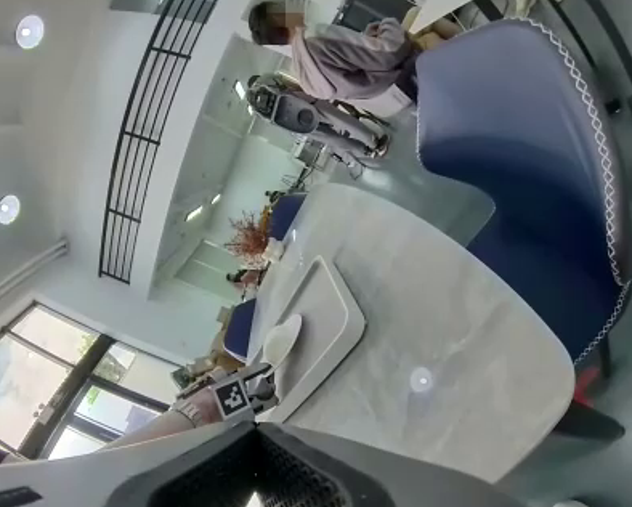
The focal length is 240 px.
What's the distance to the tabletop seen at 446,305 from the camera position? No need to be exact. Write numbers in words.
=> twenty-two centimetres
Say which is nearer to the lens: the tray seen at 332,324 or the spot at 262,233.
=> the tray seen at 332,324
So how far away from us is the spot at 85,225 in this picture? No need to be exact. Write numbers in words.
=> three hundred forty-five centimetres
What's the range from the camera to the spot at 149,124? No need to be exact. Write numbers in words.
=> three hundred twenty-six centimetres
